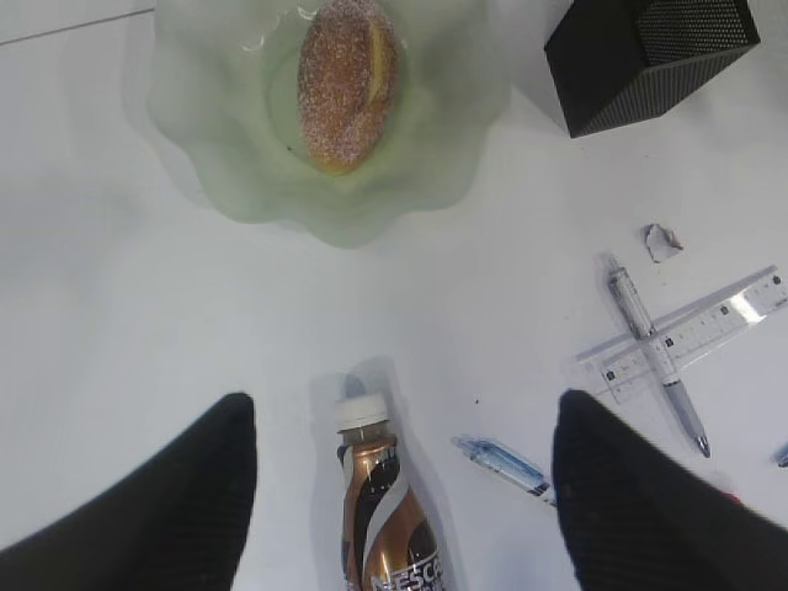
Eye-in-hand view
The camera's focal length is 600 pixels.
Prompt: Sideways and up-down adjustment to point the claw at the bottle at (389, 547)? Answer in a sentence.
Response: Shift 0.6 centimetres left and 19.0 centimetres down.

Prompt: Camera frame question: should the TCP go up or down to point at the bread at (349, 67)? Answer in a sentence.
Response: Camera frame says up.

Prompt: Compute the lateral displacement of the pen at (622, 288) from the center of the fingertips. Tell me briefly.
Response: Estimate: 15.2 centimetres right.

Prompt: teleop check: sideways distance from claw to the bread at (349, 67)? Tell me briefly.
Response: Roughly 3.1 centimetres left.

